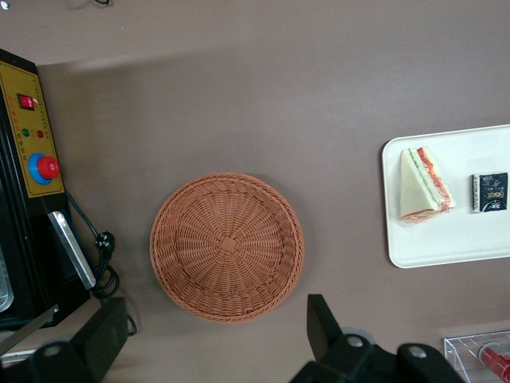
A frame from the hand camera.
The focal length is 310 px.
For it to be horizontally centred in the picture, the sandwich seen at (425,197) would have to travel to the left.
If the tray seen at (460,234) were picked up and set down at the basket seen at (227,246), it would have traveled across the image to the left.
